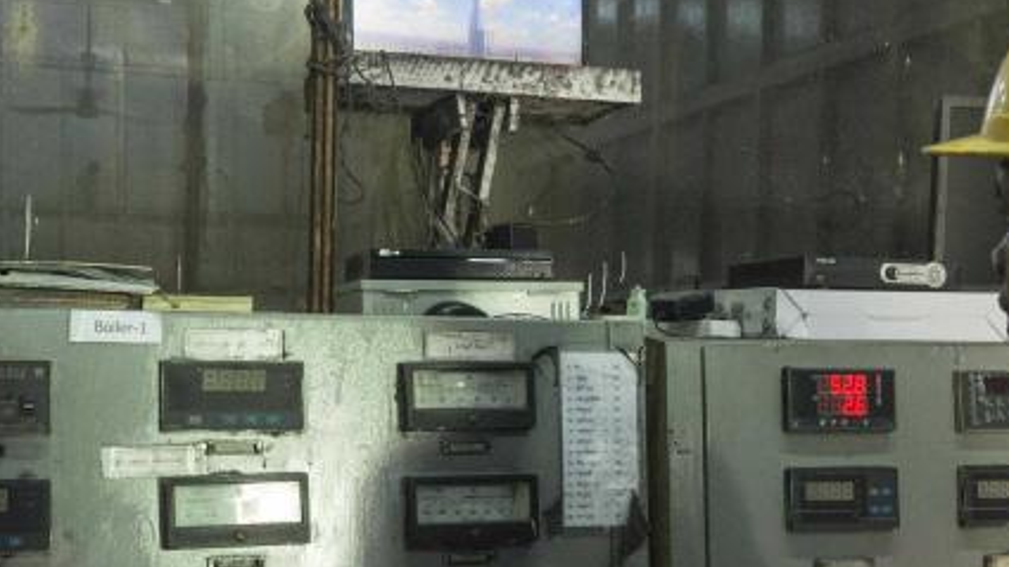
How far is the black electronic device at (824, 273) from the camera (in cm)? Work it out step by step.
Endpoints: (727, 271), (947, 274)
True size ≈ 32.3 cm
Size in the image = sqrt((947 - 727)^2 + (274 - 271)^2) = 220 px
Focal length ≈ 1400 px
Distance = focal length * true size / size in the image = 1400 * 32.3 / 220 = 205.5 cm
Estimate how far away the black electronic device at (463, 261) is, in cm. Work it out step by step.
Endpoints: (348, 263), (554, 263)
True size ≈ 29.4 cm
Size in the image = 554 - 348 = 206 px
Distance = focal length * true size / size in the image = 1400 * 29.4 / 206 = 199.8 cm
